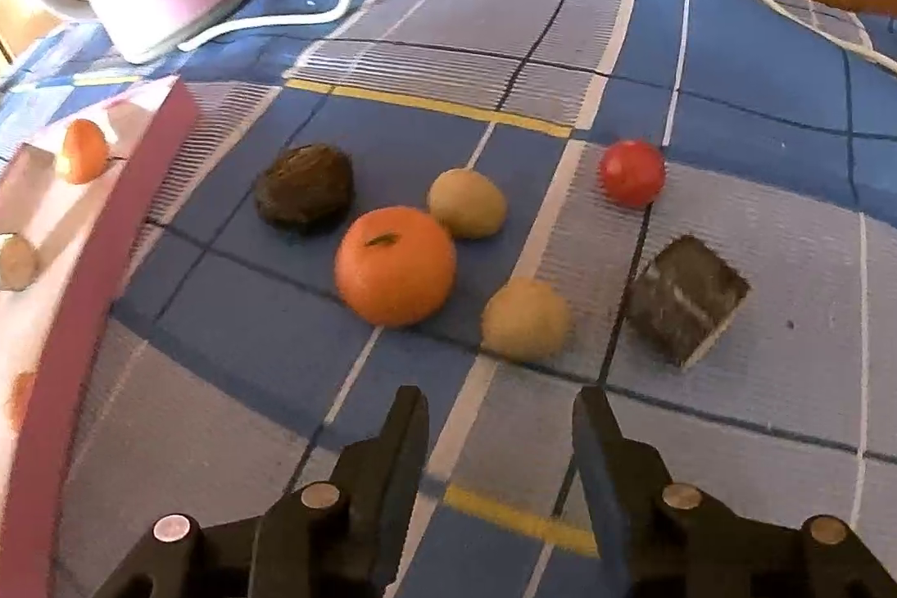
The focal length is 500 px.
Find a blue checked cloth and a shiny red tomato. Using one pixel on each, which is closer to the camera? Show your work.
Blue checked cloth: pixel (796, 87), depth: about 20.9 cm
Shiny red tomato: pixel (631, 171), depth: about 17.5 cm
Comparison: 17.5 < 20.9
Answer: shiny red tomato
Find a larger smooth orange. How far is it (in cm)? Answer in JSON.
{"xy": [395, 265], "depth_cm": 14.4}
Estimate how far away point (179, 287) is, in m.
0.180
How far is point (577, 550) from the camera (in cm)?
12.0
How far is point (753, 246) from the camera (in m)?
0.172
